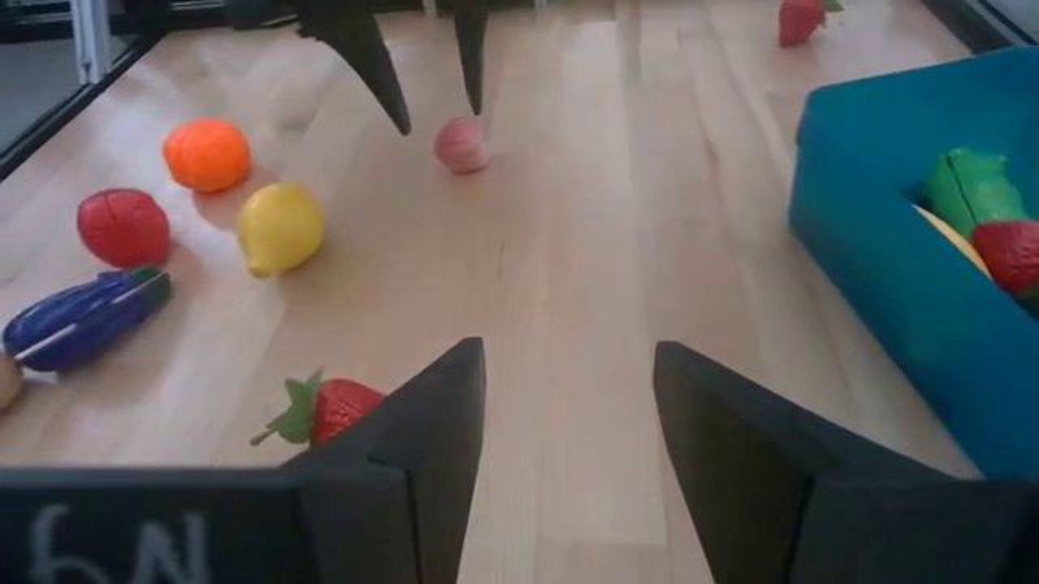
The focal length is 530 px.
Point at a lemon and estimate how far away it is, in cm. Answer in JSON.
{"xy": [280, 216], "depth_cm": 27.8}
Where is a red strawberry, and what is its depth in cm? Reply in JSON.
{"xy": [1004, 240], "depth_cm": 20.8}
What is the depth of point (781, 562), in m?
0.066
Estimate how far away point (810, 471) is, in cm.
6.0
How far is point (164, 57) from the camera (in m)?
0.523
